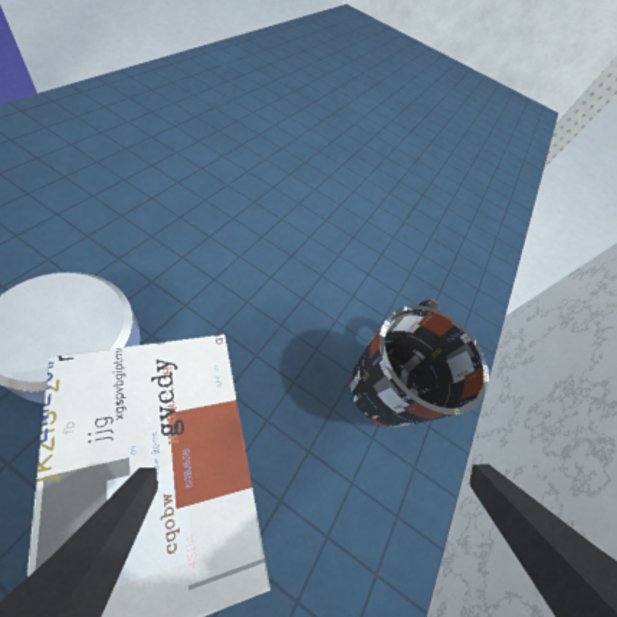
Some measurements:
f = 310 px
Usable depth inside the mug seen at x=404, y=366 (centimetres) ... 7
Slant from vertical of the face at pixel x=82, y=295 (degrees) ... 90
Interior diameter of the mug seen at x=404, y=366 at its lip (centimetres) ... 7
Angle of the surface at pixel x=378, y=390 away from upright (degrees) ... 6
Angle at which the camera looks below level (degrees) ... 54
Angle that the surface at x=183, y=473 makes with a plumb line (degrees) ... 90
